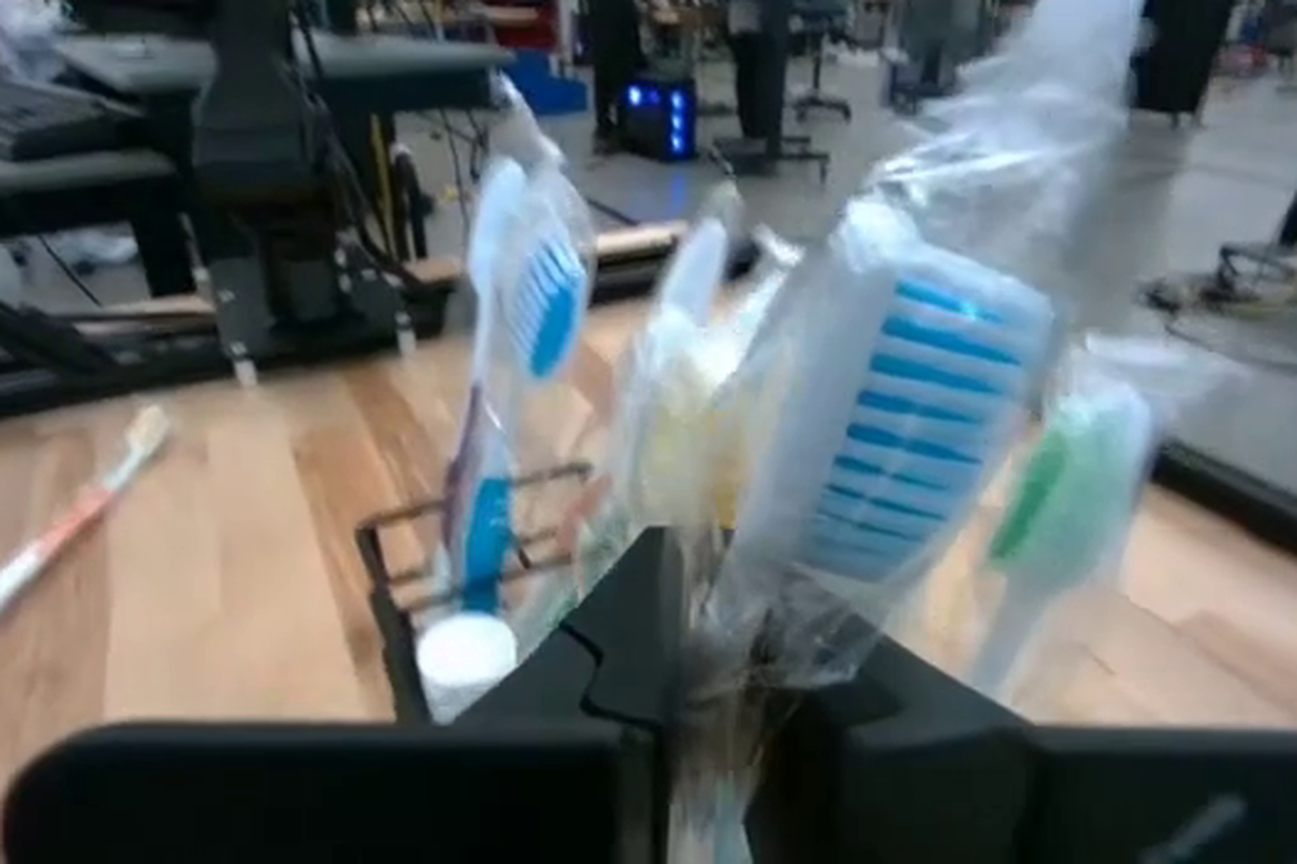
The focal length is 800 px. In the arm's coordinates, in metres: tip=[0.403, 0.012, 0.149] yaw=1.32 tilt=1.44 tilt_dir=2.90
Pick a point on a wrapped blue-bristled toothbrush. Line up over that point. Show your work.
Wrapped blue-bristled toothbrush: at (909, 422)
Spot straight below the gripper: below the image
Error right in the image ≈ 0.016 m
Error up in the image ≈ -0.029 m, after correcting for the viewing angle (in raw pixels, the point is above the landing spot)
Image right, in the arm's axes = (cos(yaw), sin(yaw)) = (cos(1.32), sin(1.32)) = (0.248, 0.969)
Image up, in the arm's axes = (-sin(yaw), cos(yaw)) = (-0.969, 0.248)
Move = error right × image right + error up × image up = 0.016 × (0.248, 0.969) + (-0.029) × (-0.969, 0.248) = (0.032, 0.008) m
Goal = tip + move = (0.403, 0.012) + (0.032, 0.008) = (0.435, 0.020) m
Distance to move = √(0.032² + 0.008²) = 0.033 m
Lined up already (within 0.02 m)? 0.033 ≥ 0.02, so no
